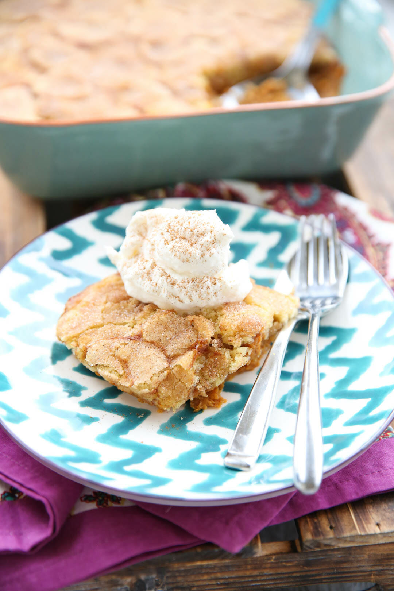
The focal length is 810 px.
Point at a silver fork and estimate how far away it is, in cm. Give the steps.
Location: (319, 304)
Edges: (305, 493), (321, 216)
Size in pixels = sqrt((321 - 305)**2 + (493 - 216)**2) = 277 px
True size ~ 15.5 cm
Distance from the camera = focal length * true size / size in pixels = 810 * 15.5 / 277 = 45.3 cm
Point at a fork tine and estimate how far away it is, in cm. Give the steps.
Location: (312, 253)
Edges: (312, 215), (312, 285)
Size in pixels = 285 - 215 = 70 px
True size ~ 4.1 cm
Distance from the camera = focal length * true size / size in pixels = 810 * 4.1 / 70 = 47.4 cm
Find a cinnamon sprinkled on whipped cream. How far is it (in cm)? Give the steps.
Location: (180, 261)
Edges: (107, 247), (249, 279)
Size in pixels = sqrt((249 - 107)**2 + (279 - 247)**2) = 146 px
True size ~ 7.4 cm
Distance from the camera = focal length * true size / size in pixels = 810 * 7.4 / 146 = 41.1 cm
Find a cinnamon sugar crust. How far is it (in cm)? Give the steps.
Location: (170, 342)
Edges: (58, 338), (269, 343)
Size in pixels = sqrt((269 - 58)**2 + (343 - 338)**2) = 211 px
True size ~ 10.6 cm
Distance from the camera = focal length * true size / size in pixels = 810 * 10.6 / 211 = 40.7 cm
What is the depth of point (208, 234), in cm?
40.2
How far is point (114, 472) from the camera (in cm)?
35.6
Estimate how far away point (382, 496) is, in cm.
38.1
